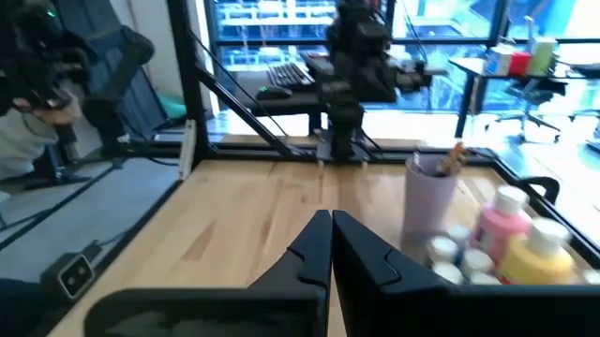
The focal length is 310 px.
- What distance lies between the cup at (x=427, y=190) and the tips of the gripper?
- approx. 369mm
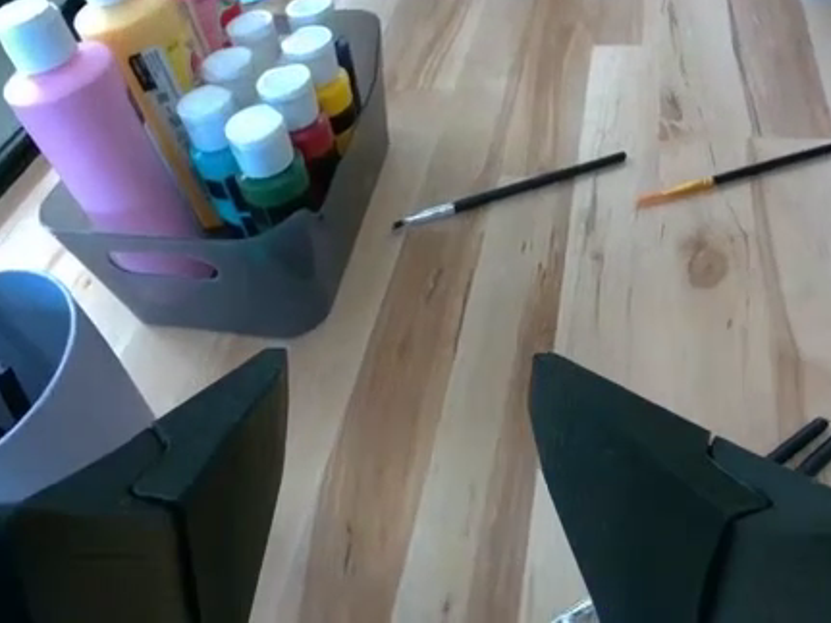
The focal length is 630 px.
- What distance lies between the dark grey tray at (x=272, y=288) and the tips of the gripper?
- approx. 190mm
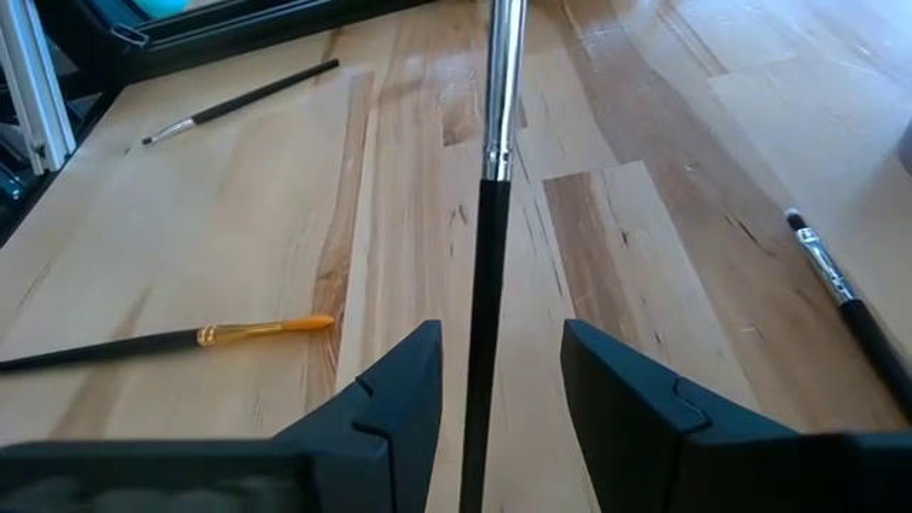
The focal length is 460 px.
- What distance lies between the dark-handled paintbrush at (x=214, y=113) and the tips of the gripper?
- approx. 293mm
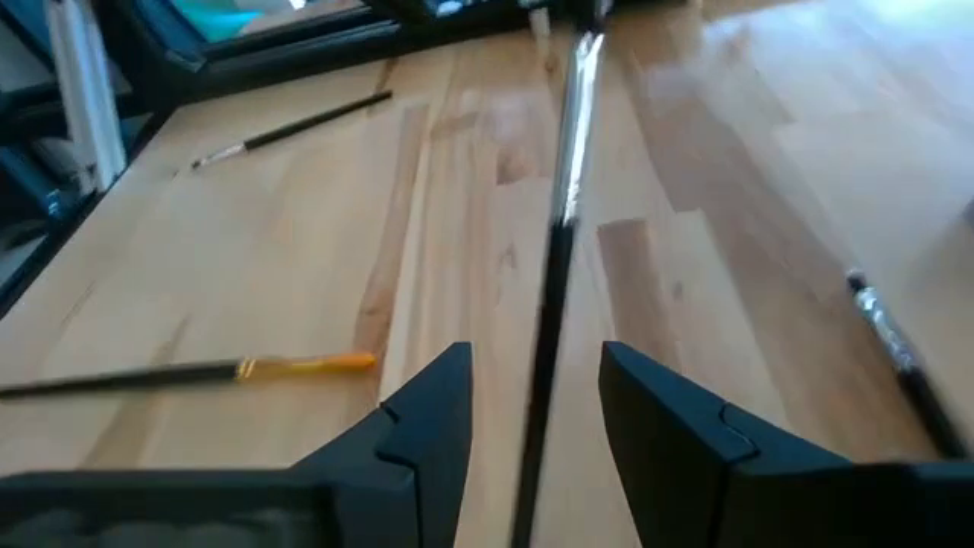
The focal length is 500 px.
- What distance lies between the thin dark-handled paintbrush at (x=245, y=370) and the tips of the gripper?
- approx. 141mm
